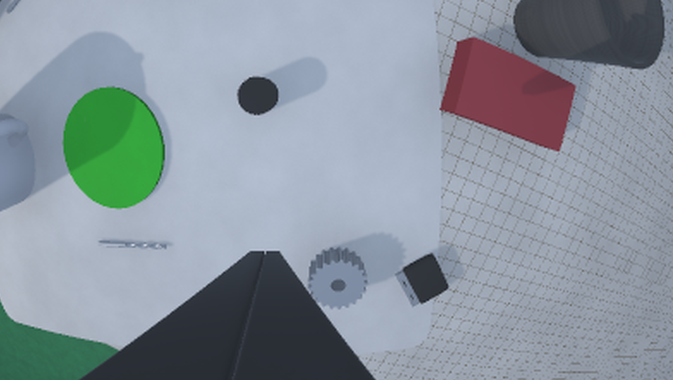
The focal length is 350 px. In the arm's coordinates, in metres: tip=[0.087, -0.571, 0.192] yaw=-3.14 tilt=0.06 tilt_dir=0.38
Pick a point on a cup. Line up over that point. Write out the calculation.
Cup: at (579, 19)
Where the gripper would land: (288, 172)
Error right in the image ≈ 0.155 m
Error up in the image ≈ 0.096 m
Image right, in the arm's axes = (cos(yaw), sin(yaw)) = (cos(-3.14), sin(-3.14)) = (-1.000, -0.002)
Image up, in the arm's axes = (-sin(yaw), cos(yaw)) = (0.002, -1.000)
Move = error right × image right + error up × image up = 0.155 × (-1.000, -0.002) + 0.096 × (0.002, -1.000) = (-0.155, -0.096) m
Goal = tip + move = (0.087, -0.571) + (-0.155, -0.096) = (-0.068, -0.667) m
Distance to move = √((-0.155)² + (-0.096)²) = 0.182 m
Lined up before moving (within 0.02 m)? 0.182 ≥ 0.02, so no
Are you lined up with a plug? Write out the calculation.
Plug: at (423, 279)
Where the gripper would land: (288, 172)
Error right in the image ≈ 0.096 m
Error up in the image ≈ -0.078 m
Image right, in the arm's axes = (cos(yaw), sin(yaw)) = (cos(-3.14), sin(-3.14)) = (-1.000, -0.002)
Image up, in the arm's axes = (-sin(yaw), cos(yaw)) = (0.002, -1.000)
Move = error right × image right + error up × image up = 0.096 × (-1.000, -0.002) + (-0.078) × (0.002, -1.000) = (-0.096, 0.078) m
Goal = tip + move = (0.087, -0.571) + (-0.096, 0.078) = (-0.009, -0.493) m
Distance to move = √((-0.096)² + 0.078²) = 0.124 m
Lined up (within 0.02 m)? 0.124 ≥ 0.02, so no
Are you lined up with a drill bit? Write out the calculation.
Drill bit: at (129, 245)
Where the gripper would land: (288, 172)
Error right in the image ≈ -0.124 m
Error up in the image ≈ -0.058 m
Image right, in the arm's axes = (cos(yaw), sin(yaw)) = (cos(-3.14), sin(-3.14)) = (-1.000, -0.002)
Image up, in the arm's axes = (-sin(yaw), cos(yaw)) = (0.002, -1.000)
Move = error right × image right + error up × image up = -0.124 × (-1.000, -0.002) + (-0.058) × (0.002, -1.000) = (0.124, 0.058) m
Goal = tip + move = (0.087, -0.571) + (0.124, 0.058) = (0.211, -0.513) m
Distance to move = √(0.124² + 0.058²) = 0.137 m
Lined up (within 0.02 m)? 0.137 ≥ 0.02, so no
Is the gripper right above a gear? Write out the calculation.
Gear: at (333, 270)
Where the gripper would land: (288, 172)
Error right in the image ≈ 0.030 m
Error up in the image ≈ -0.062 m
Image right, in the arm's axes = (cos(yaw), sin(yaw)) = (cos(-3.14), sin(-3.14)) = (-1.000, -0.002)
Image up, in the arm's axes = (-sin(yaw), cos(yaw)) = (0.002, -1.000)
Move = error right × image right + error up × image up = 0.030 × (-1.000, -0.002) + (-0.062) × (0.002, -1.000) = (-0.030, 0.062) m
Goal = tip + move = (0.087, -0.571) + (-0.030, 0.062) = (0.057, -0.509) m
Distance to move = √((-0.030)² + 0.062²) = 0.069 m
Lined up (within 0.02 m)? 0.069 ≥ 0.02, so no
